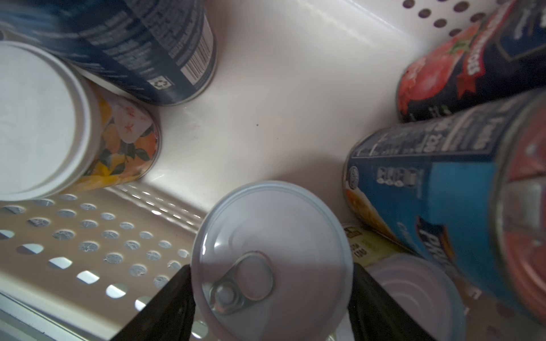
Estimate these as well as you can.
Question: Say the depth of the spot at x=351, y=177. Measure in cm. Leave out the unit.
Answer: 14.9

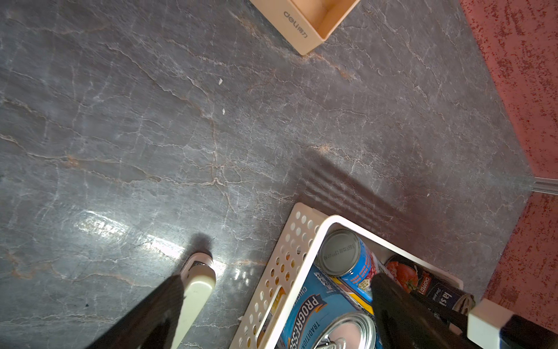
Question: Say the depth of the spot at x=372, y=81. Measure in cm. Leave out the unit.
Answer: 29.4

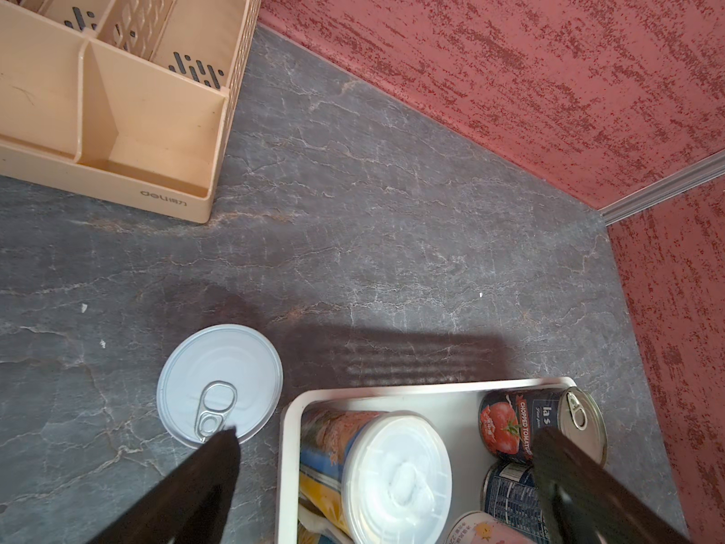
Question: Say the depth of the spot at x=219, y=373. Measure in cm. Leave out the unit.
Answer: 21.7

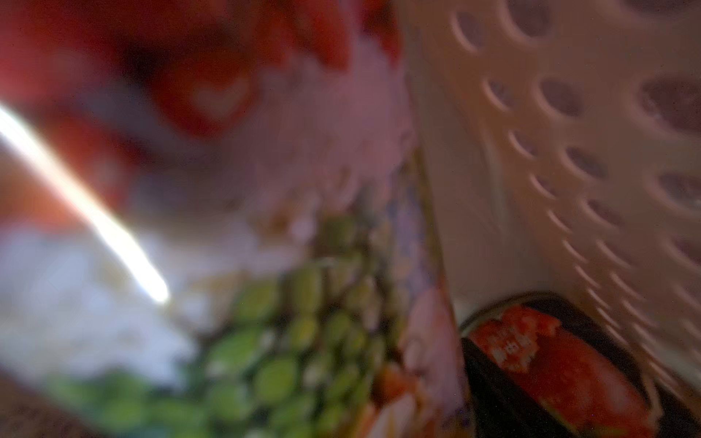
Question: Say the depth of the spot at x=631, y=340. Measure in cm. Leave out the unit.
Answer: 8.5

